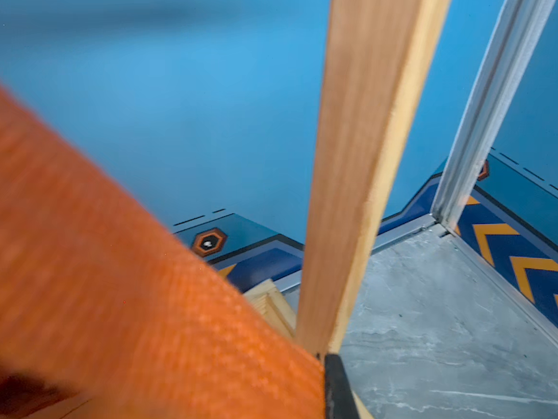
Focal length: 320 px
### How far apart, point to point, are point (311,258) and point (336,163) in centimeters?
9.0

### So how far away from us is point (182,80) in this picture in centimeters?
29.8

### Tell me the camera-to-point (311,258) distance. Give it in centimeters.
23.8

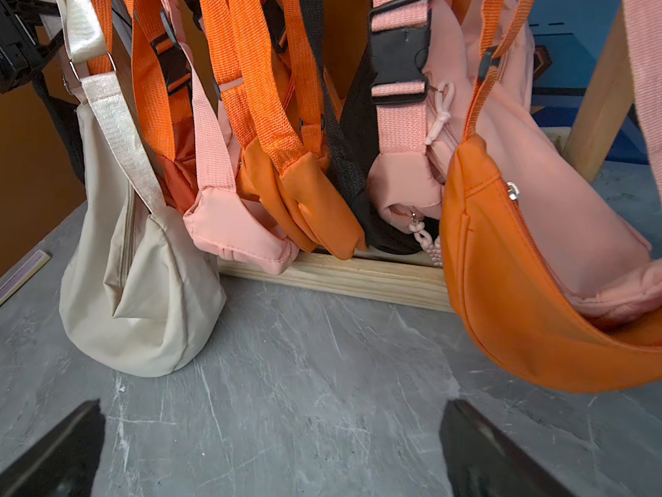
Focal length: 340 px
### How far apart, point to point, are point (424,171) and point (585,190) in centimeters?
13.1

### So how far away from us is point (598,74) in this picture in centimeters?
30.3

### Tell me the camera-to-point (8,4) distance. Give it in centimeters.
25.9

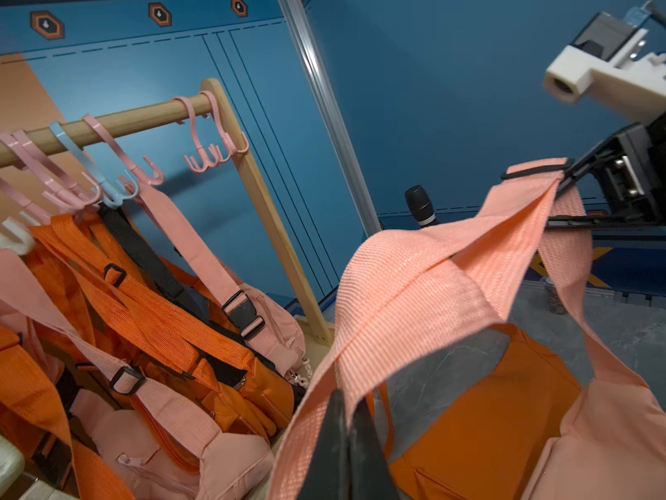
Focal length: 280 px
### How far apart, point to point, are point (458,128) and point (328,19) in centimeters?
44.5

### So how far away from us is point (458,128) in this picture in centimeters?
62.5

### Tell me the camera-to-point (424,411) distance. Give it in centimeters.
46.4

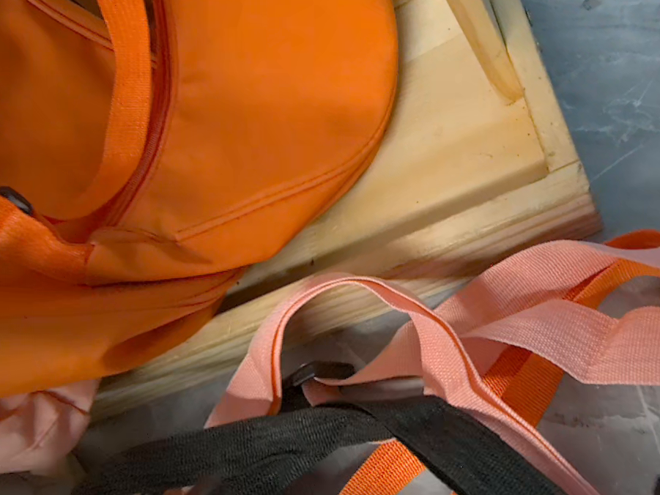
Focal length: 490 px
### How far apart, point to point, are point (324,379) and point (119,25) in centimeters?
24.0

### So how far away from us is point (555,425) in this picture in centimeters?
23.2

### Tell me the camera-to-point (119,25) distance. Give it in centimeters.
33.8

